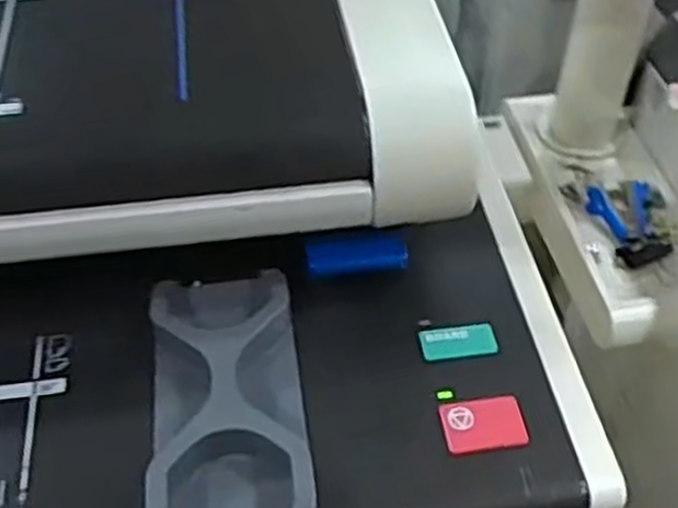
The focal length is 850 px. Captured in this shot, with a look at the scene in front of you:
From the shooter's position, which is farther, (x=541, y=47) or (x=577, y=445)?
(x=541, y=47)

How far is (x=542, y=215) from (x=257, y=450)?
47.6 centimetres

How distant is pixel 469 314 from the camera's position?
384mm

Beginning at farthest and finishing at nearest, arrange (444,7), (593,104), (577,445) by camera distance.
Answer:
1. (444,7)
2. (593,104)
3. (577,445)

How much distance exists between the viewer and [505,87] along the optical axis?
1.031m

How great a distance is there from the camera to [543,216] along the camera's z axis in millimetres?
742

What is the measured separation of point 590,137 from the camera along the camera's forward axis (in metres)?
0.754

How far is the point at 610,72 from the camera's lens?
2.341 ft

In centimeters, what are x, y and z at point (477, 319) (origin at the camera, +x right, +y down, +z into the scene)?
(6.2, 2.9, 38.3)

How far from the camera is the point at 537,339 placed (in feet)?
1.226

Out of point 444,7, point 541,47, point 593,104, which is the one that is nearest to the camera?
point 593,104

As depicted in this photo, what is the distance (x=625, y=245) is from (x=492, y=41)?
45.7 centimetres

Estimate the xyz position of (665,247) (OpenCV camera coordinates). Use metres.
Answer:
(0.261, -0.005, 0.674)

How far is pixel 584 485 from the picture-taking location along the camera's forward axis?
328 mm

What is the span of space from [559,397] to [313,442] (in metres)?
0.104

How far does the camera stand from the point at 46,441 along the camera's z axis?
348mm

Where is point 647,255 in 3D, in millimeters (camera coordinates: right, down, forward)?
(246, 1, 674)

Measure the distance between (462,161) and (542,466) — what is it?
125 mm

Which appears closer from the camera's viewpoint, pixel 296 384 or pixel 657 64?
pixel 296 384

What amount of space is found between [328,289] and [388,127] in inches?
3.38

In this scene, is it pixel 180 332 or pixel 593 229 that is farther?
pixel 593 229

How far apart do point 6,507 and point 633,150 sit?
614 millimetres

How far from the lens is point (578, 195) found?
0.727m
